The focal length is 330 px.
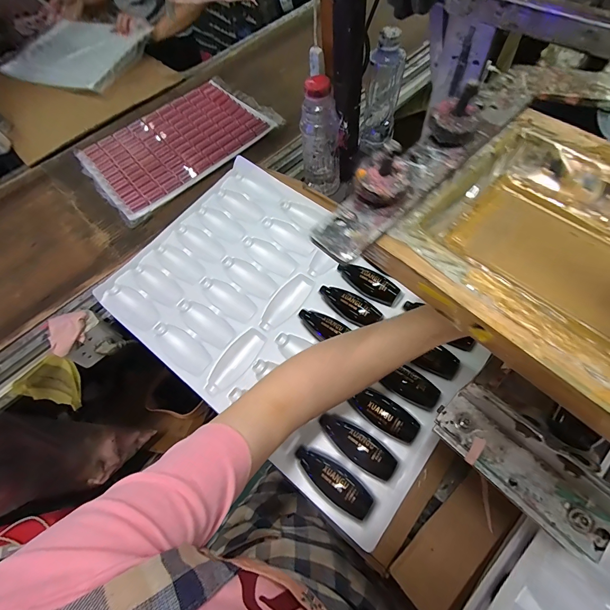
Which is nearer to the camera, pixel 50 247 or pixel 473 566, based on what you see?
pixel 473 566

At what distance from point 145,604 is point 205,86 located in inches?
41.92

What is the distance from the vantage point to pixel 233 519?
533 mm

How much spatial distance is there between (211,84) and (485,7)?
0.82 m

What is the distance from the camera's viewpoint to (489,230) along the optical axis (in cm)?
22.0

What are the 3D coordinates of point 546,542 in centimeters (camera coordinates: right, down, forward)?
(21.1, 20.7, 29.2)

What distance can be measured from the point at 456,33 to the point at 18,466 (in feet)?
3.48

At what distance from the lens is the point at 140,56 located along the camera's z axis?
3.200 ft

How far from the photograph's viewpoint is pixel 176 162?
778mm

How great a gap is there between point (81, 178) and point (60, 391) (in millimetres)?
495

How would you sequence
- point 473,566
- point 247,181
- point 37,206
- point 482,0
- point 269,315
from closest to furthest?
point 482,0 < point 473,566 < point 269,315 < point 247,181 < point 37,206

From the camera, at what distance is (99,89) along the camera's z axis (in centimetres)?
91.1

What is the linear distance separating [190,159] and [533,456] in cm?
81.8

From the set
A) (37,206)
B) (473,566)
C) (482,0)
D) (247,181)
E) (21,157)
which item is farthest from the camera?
(21,157)

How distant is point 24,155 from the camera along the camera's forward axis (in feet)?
3.03

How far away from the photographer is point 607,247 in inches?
8.15

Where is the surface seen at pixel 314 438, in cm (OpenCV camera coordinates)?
(1.2, 17.1, 42.7)

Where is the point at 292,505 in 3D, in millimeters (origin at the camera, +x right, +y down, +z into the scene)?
(-21, 322, 536)

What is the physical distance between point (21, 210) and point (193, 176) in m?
0.42

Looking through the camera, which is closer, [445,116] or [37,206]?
[445,116]

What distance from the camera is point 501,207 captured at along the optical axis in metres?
0.23

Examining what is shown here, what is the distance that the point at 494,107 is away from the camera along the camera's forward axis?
0.776 ft

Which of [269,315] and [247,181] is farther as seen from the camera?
[247,181]
